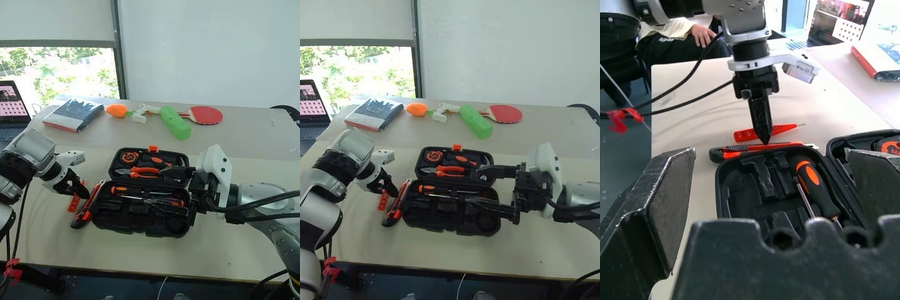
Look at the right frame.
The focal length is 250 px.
Measured from the camera, the person @ column 692, row 28 is 0.952 meters away.
Along the camera's viewing axis, the surface at column 717, row 108 is 0.424 meters out.
Of the pair the surface at column 677, row 42 and the surface at column 660, row 194, the one farther out is the surface at column 677, row 42.
The photo places the surface at column 875, row 112 at a depth of 0.391 meters.
In this image, the depth of the surface at column 880, row 71 is roughly 0.455 meters.
Out of the surface at column 796, row 208 and the surface at column 789, row 132, closest to the camera is the surface at column 796, row 208.
